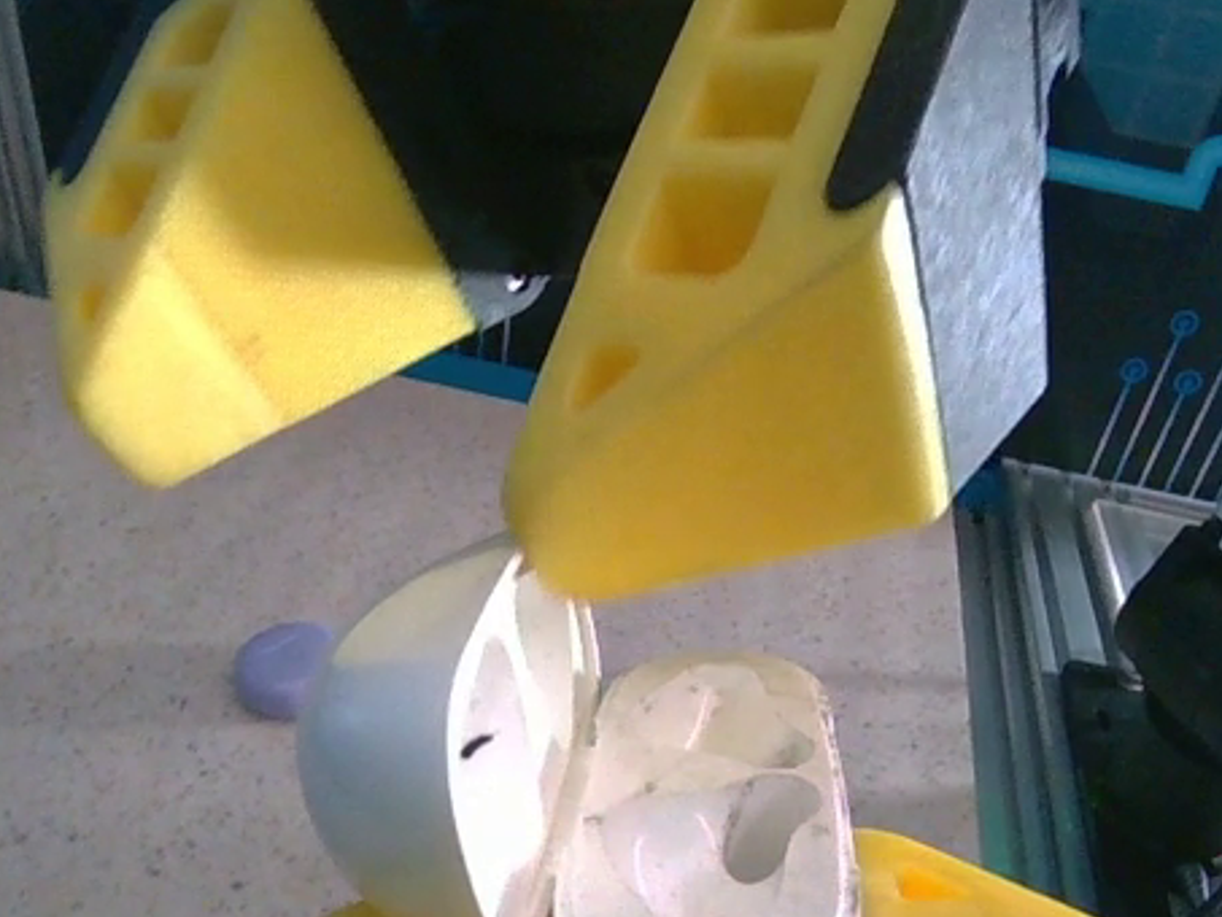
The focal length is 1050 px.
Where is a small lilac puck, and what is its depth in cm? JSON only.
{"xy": [276, 672], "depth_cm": 45.6}
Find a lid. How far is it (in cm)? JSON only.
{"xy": [443, 734], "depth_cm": 6.2}
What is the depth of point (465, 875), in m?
0.061
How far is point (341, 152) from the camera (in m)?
0.135
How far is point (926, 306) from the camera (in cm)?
8.3
